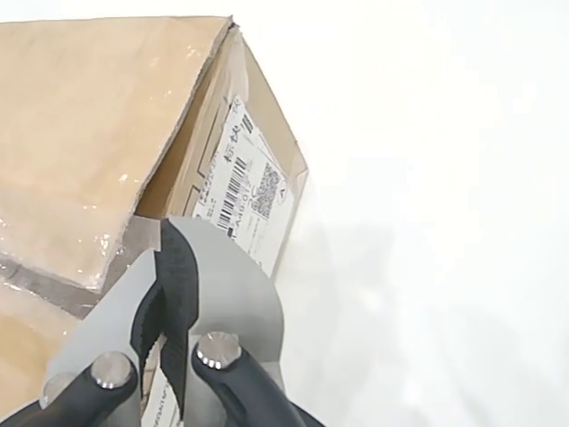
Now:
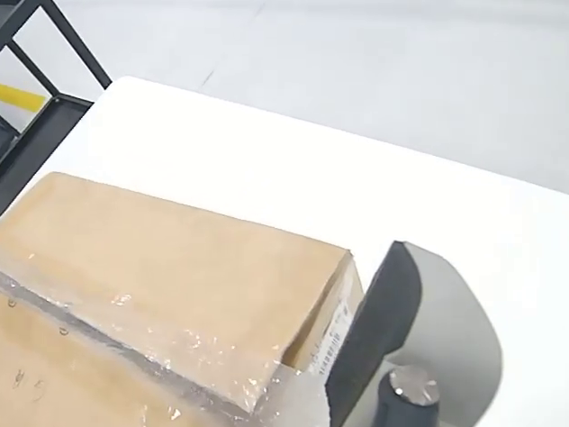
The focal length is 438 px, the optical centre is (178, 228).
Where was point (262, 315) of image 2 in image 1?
[107, 141]
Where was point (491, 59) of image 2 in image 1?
out of view
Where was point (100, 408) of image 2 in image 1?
out of view
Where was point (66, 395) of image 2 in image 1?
out of view
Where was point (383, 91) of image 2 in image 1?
out of view
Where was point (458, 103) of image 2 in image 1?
out of view
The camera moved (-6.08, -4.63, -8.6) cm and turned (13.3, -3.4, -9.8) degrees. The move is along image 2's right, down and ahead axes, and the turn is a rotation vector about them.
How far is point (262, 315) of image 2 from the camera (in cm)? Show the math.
Match in image 1: (107, 141)
Lens distortion: small
With the camera's turn undone = (107, 141) rotated by (-13.3, 3.4, 9.8) degrees = (141, 235)
Shift in x = 141 − 262 = -121 px
Pixels from centre = 141 − 178 = -37 px
Depth = (focal length × move right − pixels from centre × move ahead) ÷ shift = (438 × (-6.08) − (-37) × (-8.6)) ÷ (-121) = (-2663.04 − 318.2) ÷ (-121) = -2981.24 ÷ (-121) = 24.6 cm
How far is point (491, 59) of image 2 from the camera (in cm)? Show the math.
Match in image 1: out of view, so can't triangulate
Depth by eye ≈ 108.8 cm
